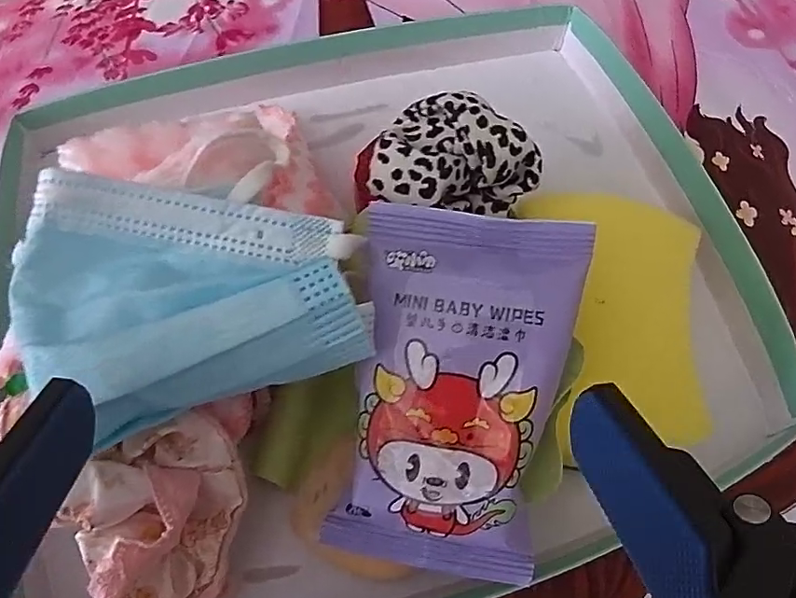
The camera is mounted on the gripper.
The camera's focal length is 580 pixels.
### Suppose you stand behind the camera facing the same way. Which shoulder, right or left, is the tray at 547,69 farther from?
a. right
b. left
b. left

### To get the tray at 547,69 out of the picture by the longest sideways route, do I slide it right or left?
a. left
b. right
a. left

